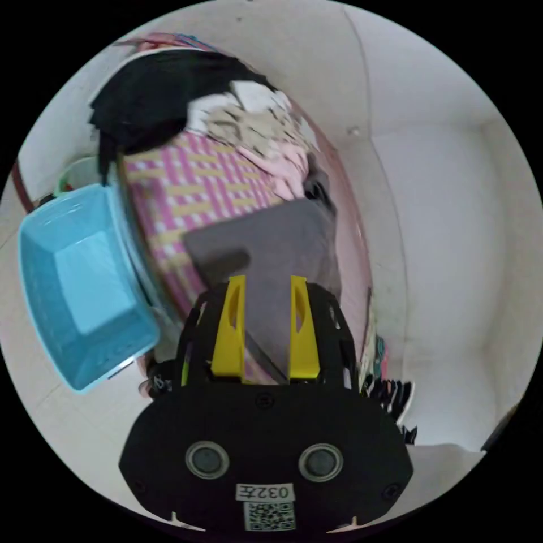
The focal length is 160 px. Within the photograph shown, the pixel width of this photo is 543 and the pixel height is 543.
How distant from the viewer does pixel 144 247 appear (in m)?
0.202

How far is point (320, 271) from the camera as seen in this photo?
600 mm

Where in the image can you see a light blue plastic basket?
(85, 289)

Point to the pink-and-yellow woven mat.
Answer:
(186, 186)

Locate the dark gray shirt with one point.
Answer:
[271, 248]

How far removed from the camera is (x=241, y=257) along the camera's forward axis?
0.352 metres

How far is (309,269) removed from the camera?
54.0cm
